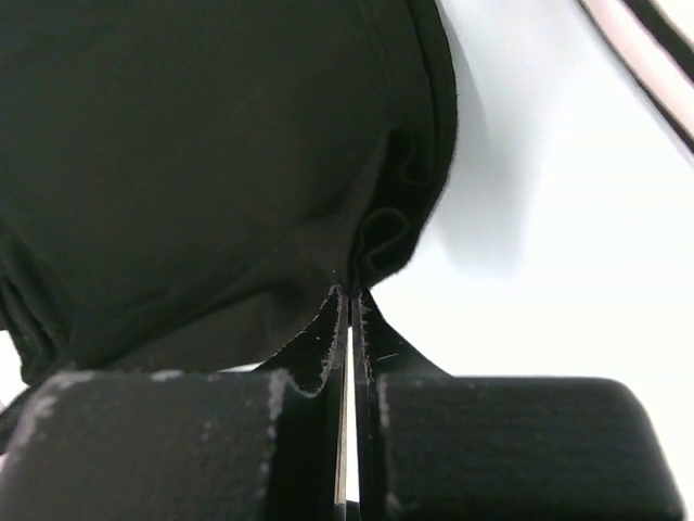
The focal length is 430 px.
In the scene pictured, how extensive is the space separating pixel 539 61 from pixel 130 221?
24.6 centimetres

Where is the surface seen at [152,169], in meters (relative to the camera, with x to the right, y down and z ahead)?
(-0.118, -0.059, 0.257)

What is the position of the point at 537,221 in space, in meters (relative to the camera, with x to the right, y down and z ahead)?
(0.086, -0.020, 0.189)

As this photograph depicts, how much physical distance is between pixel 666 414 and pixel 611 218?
0.313 feet

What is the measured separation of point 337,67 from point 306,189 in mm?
63

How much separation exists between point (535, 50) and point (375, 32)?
0.228ft

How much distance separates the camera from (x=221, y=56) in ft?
0.722

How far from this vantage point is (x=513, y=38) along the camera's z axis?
0.170 metres

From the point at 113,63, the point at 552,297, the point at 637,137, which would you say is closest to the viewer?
the point at 637,137

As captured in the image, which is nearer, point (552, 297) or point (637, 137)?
point (637, 137)

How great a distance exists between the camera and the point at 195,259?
26.6 cm

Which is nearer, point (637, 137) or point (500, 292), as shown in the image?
point (637, 137)

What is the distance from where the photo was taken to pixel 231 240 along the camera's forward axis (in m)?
0.254

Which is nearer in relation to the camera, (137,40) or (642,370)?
(642,370)

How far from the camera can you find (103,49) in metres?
0.238

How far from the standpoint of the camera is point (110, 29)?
23.3cm

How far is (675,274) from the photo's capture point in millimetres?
171

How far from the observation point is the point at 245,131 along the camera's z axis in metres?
0.231

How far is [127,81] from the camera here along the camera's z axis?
242 millimetres

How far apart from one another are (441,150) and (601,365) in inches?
4.96

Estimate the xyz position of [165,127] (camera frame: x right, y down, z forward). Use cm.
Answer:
(-10.6, -8.1, 24.6)

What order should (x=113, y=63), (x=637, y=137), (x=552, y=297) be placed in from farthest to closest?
(x=113, y=63), (x=552, y=297), (x=637, y=137)

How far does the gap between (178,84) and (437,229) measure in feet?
0.535
